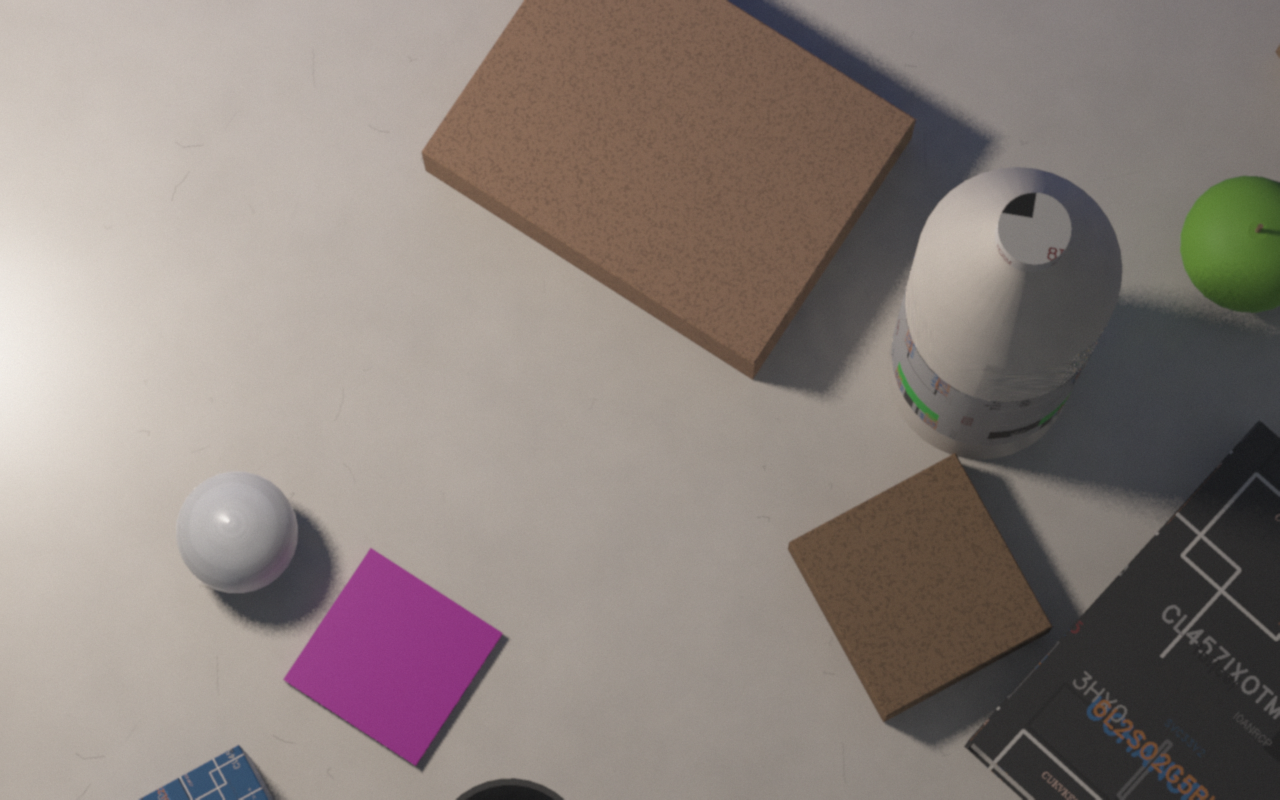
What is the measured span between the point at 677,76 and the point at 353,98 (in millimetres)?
161

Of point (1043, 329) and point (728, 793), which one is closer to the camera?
point (1043, 329)

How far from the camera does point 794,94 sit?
6.933ft

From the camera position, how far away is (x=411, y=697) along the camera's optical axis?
2.10 meters

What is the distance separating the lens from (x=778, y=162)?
210.8 centimetres

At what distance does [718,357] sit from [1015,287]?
0.30 meters

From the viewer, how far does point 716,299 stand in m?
2.10

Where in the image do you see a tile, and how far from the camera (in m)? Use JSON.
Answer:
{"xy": [393, 656], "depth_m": 2.103}

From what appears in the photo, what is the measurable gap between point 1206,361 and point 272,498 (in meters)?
0.45

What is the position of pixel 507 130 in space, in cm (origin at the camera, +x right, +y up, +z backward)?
(-6.2, 12.7, -211.1)

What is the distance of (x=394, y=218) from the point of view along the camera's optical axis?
214.6cm

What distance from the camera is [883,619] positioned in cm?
208.6

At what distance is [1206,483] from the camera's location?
2088 millimetres

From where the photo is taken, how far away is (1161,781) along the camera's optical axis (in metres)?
2.06

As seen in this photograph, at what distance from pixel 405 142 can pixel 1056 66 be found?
1.035ft

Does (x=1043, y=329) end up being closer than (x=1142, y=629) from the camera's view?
Yes

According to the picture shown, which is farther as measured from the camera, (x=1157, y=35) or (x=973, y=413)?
(x=1157, y=35)

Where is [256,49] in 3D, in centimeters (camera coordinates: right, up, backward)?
(-18.5, 16.9, -216.1)
